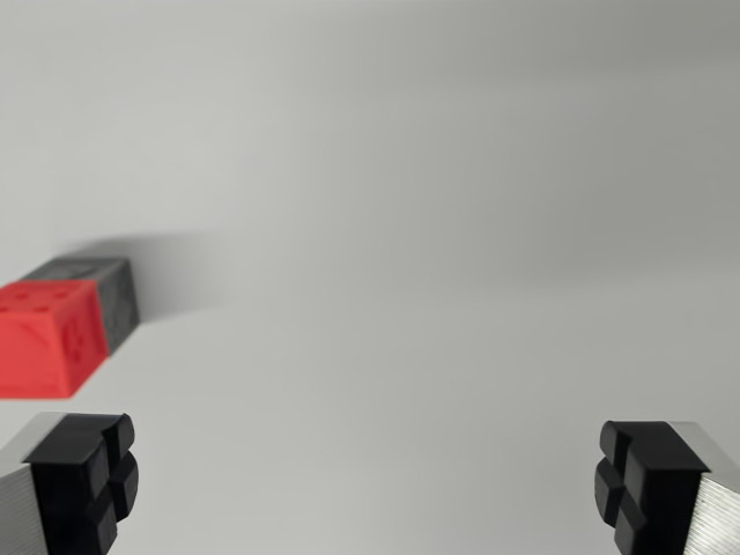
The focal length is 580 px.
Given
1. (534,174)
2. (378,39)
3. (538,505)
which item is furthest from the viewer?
(538,505)

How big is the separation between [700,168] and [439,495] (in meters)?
0.318

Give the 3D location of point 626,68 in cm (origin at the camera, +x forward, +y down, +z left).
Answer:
(38.4, -13.7, -16.1)

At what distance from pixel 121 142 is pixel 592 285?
347mm

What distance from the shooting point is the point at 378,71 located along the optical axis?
1.266 feet

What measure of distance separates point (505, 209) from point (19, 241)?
1.142 ft

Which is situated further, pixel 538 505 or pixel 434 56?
pixel 538 505

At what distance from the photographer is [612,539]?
1.639 ft

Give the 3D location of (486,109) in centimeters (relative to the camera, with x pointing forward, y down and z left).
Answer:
(39.3, -11.4, -7.2)

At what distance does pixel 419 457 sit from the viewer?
477 mm

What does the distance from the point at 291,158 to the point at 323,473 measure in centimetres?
25.6

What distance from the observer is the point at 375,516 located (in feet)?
1.627

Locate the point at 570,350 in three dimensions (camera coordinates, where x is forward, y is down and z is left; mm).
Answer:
(447, 55, -146)

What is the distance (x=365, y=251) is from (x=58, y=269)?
21.2cm

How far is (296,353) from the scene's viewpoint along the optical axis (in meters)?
0.449

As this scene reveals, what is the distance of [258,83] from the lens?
38.9 centimetres

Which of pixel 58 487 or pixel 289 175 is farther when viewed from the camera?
pixel 289 175

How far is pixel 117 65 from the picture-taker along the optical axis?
385 millimetres

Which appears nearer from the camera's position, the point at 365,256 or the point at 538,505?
the point at 365,256

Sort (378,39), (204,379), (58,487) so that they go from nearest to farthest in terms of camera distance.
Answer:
1. (58,487)
2. (378,39)
3. (204,379)

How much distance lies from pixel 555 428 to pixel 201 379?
282 mm

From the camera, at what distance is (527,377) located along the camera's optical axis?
0.454 meters

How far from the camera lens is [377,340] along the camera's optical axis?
0.446m
